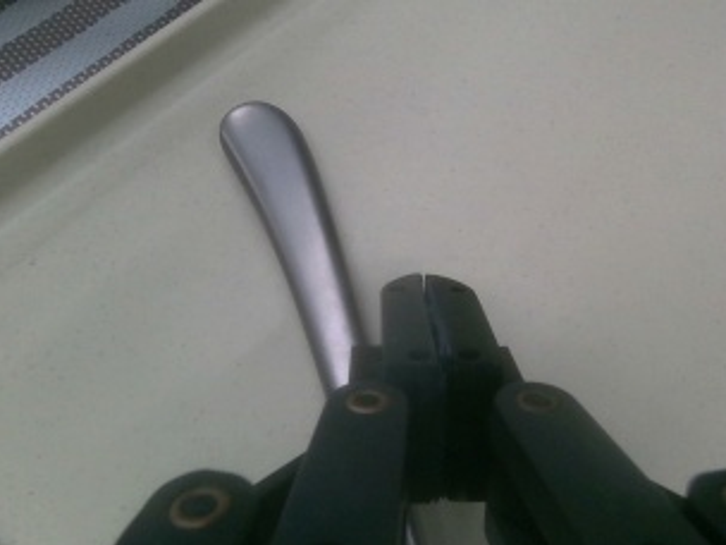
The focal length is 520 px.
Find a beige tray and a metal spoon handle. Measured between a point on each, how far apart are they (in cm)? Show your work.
Beige tray: pixel (595, 156), depth: about 13.1 cm
Metal spoon handle: pixel (261, 137), depth: about 12.8 cm
Offset in the image plane: about 8.4 cm
Depth offset = 13.1 - 12.8 = 0.3 cm
Total distance = sqrt(offset in the image plane^2 + depth offset^2) = sqrt(8.4^2 + 0.3^2) = 8.4 cm
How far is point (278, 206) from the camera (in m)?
0.12
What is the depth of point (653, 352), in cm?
11.7
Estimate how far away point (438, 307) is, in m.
0.09
